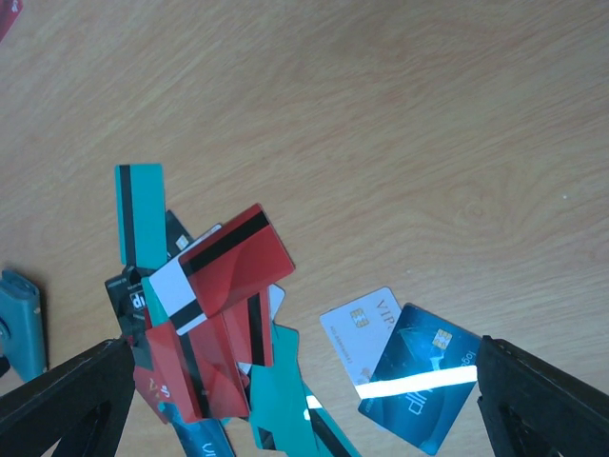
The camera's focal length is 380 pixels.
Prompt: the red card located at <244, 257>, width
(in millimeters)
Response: Roughly 52mm.

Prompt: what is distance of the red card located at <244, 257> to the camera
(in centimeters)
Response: Looks like 26.7cm.

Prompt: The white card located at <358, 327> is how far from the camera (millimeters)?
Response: The depth is 240mm.

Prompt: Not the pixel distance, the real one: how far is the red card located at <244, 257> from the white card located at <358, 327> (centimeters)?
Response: About 9.2cm.

